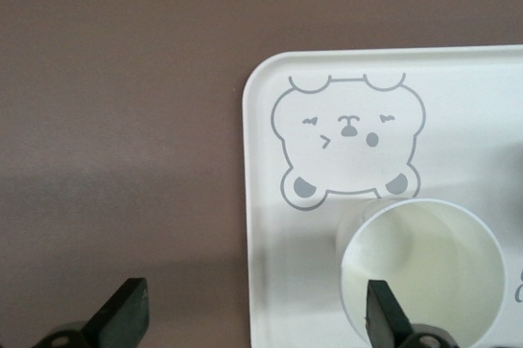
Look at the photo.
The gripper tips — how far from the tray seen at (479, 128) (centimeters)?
About 19 cm.
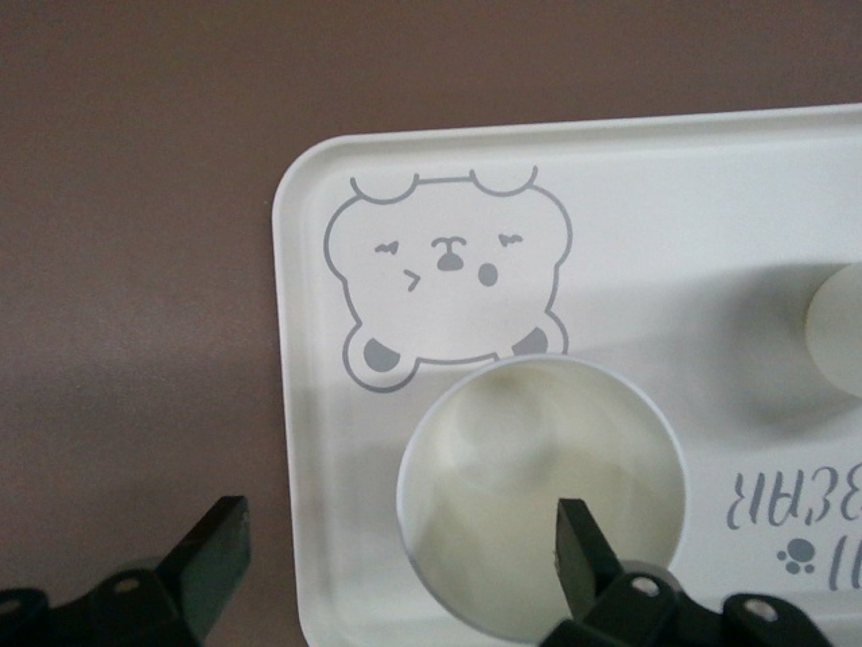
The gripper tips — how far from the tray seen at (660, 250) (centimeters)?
About 15 cm.
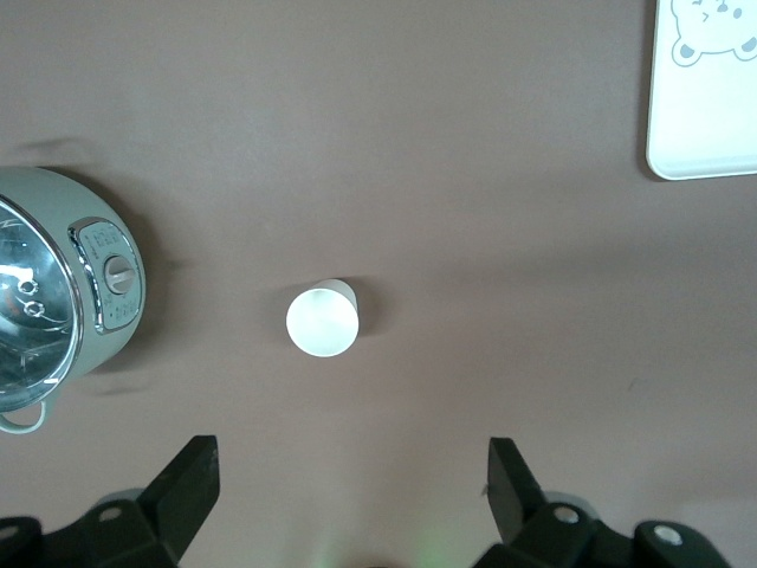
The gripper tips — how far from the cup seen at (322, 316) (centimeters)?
About 32 cm.
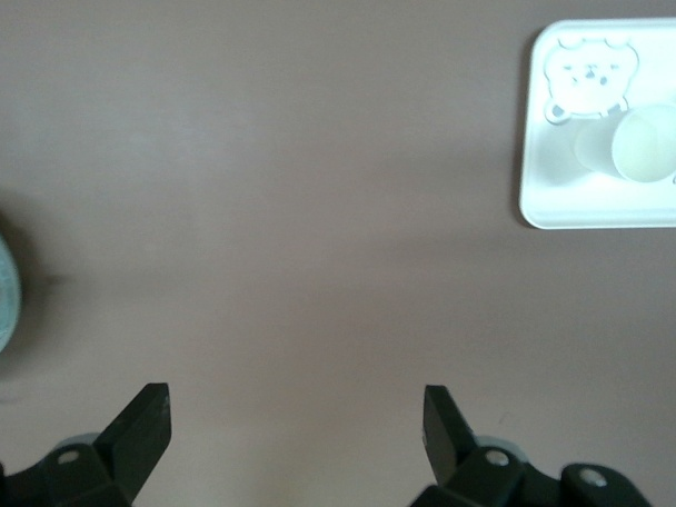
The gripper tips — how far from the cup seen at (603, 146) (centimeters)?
About 43 cm.
